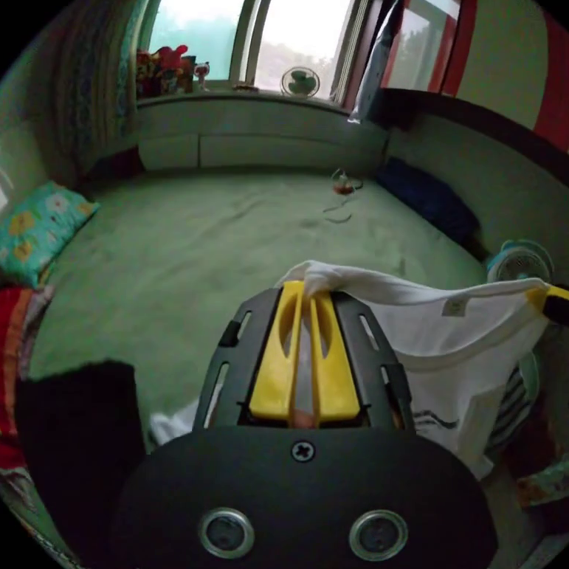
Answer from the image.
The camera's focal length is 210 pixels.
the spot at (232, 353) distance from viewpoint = 80 millimeters
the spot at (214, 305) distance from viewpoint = 458 millimeters
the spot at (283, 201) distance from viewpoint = 896 millimeters
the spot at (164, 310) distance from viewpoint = 430 millimeters
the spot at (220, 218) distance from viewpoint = 733 millimeters
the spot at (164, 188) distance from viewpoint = 911 millimeters
